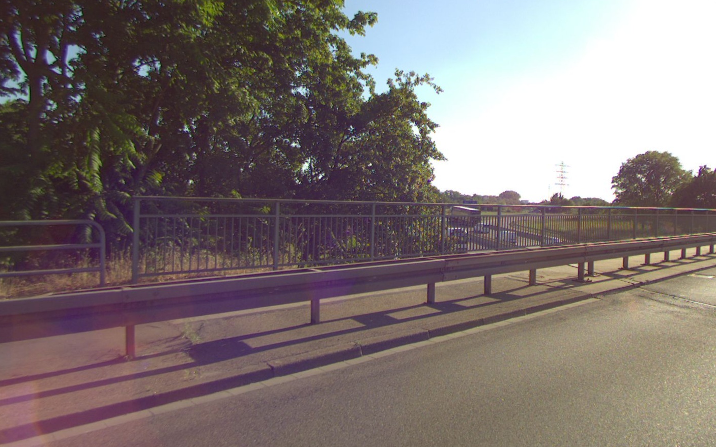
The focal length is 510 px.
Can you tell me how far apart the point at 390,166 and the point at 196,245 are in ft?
21.1

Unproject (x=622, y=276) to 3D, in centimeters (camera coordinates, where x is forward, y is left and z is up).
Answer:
(965, -516, -100)

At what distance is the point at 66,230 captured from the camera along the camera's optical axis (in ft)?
31.5

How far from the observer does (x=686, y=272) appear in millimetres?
11019

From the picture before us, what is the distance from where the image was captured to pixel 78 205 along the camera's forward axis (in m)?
8.86

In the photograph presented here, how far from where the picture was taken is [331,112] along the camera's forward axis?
1435 centimetres

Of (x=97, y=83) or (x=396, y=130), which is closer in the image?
(x=97, y=83)

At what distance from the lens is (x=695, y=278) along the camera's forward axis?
1012 cm

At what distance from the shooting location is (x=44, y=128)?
8204 mm

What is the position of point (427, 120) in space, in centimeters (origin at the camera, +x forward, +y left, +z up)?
(1377, -193, 273)

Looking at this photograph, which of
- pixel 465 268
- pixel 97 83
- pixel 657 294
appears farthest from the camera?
pixel 97 83

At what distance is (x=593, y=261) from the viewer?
10.4 meters

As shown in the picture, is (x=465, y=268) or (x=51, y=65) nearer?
(x=465, y=268)

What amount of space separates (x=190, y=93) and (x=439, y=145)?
7.76 m

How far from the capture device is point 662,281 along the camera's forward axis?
9675mm

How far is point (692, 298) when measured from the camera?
7.96 metres

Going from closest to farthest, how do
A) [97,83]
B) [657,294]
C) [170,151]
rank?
1. [657,294]
2. [97,83]
3. [170,151]

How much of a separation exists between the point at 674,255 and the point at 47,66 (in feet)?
51.2

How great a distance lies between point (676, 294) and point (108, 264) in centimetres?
945

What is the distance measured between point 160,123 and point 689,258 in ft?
43.7

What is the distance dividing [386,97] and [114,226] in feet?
28.1

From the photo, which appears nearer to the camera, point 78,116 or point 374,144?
point 78,116

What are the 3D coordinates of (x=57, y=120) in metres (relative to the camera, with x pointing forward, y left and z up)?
(8.36, 4.85, 1.61)
